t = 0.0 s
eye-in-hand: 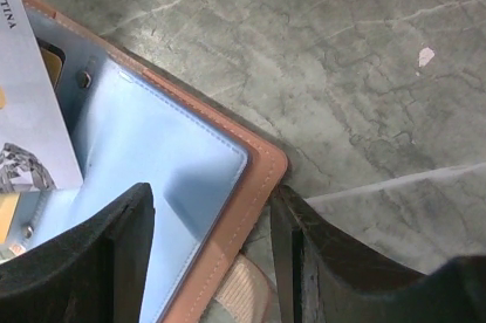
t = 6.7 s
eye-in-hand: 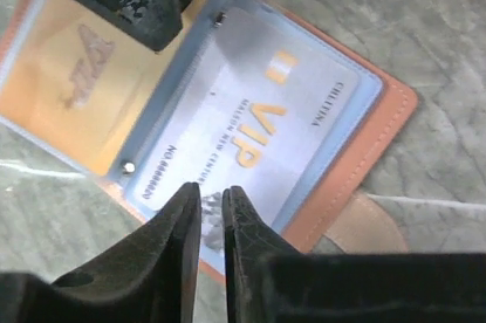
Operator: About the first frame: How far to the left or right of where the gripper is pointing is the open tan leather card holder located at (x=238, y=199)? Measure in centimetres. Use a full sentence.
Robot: The lateral move that lines the hand up with the open tan leather card holder located at (x=238, y=199) is 0.6 cm to the right.
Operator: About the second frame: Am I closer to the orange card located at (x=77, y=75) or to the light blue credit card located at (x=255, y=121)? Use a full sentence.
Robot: Out of the orange card located at (x=77, y=75) and the light blue credit card located at (x=255, y=121), the TCP is closer to the light blue credit card.
